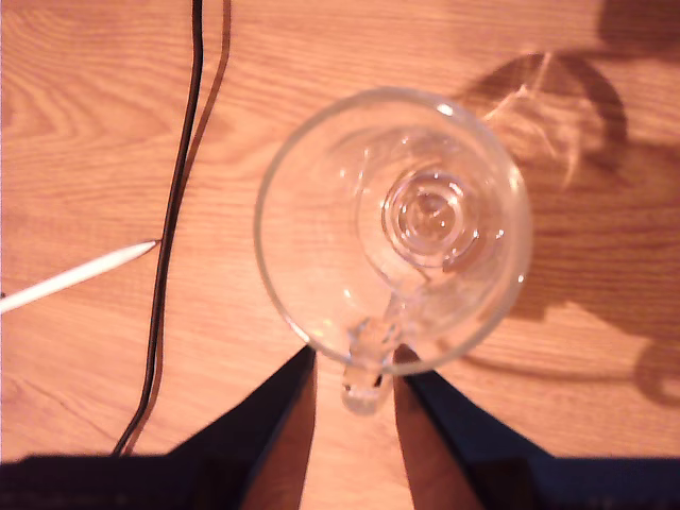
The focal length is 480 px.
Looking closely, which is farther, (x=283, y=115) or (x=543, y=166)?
(x=283, y=115)

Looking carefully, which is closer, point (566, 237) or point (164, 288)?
point (566, 237)

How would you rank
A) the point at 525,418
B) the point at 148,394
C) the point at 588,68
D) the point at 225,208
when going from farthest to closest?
the point at 148,394
the point at 225,208
the point at 525,418
the point at 588,68

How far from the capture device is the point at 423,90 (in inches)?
8.20

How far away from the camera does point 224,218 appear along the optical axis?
0.801 ft

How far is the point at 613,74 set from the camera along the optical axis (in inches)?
7.39

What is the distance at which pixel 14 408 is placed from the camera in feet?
0.99

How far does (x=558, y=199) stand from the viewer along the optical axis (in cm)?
19.8

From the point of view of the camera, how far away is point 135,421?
268 mm

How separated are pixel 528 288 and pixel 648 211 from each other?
0.05 metres

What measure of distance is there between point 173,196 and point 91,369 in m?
0.12

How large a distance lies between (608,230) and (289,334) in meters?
0.15

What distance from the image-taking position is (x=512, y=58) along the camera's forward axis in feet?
0.65

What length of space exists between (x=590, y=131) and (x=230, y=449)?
18.0 cm

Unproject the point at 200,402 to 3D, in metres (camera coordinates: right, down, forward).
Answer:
(-0.079, 0.079, 0.261)

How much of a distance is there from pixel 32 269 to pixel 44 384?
0.07 m

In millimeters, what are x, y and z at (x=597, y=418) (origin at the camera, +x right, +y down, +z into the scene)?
(105, 68, 203)

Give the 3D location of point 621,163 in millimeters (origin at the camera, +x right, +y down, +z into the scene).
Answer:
(107, -36, 190)

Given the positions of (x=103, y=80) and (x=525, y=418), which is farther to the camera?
(x=103, y=80)

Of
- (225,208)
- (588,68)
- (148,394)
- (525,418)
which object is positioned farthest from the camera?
(148,394)

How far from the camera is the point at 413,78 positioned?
0.688 ft

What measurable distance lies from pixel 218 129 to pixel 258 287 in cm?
8.1

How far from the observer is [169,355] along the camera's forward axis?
0.26 metres
